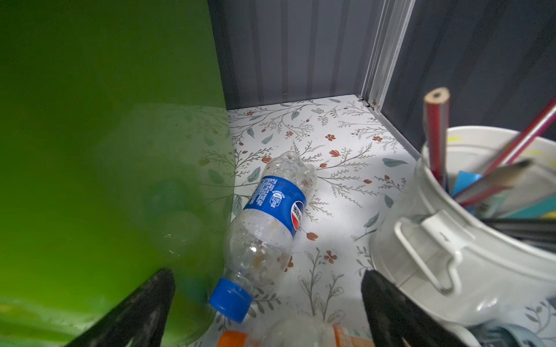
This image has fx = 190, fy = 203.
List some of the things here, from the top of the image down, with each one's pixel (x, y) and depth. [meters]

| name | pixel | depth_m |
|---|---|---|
| red pencil | [436, 105] | 0.076 |
| clear plastic pepsi bottle | [258, 243] | 0.161 |
| white metal bucket | [458, 269] | 0.106 |

